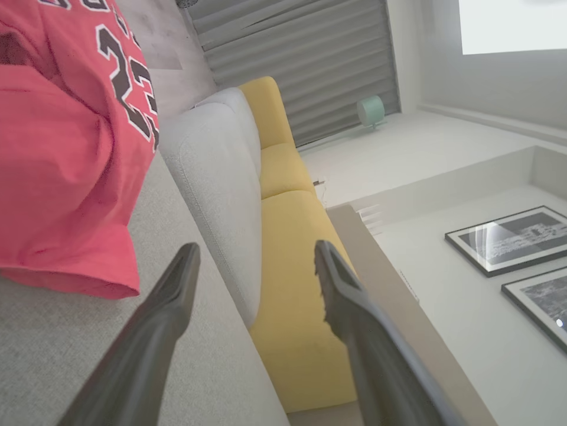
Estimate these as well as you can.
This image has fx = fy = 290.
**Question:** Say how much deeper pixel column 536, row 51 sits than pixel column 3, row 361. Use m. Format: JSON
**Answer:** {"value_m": 1.99}

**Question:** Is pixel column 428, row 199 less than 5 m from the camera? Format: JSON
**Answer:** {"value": true}

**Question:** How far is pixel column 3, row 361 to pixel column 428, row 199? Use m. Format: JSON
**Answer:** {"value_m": 2.33}

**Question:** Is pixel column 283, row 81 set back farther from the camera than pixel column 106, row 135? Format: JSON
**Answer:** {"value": true}

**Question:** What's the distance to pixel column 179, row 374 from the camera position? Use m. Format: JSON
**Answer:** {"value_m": 0.27}

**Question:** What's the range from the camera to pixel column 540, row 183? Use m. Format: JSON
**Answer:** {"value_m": 2.10}

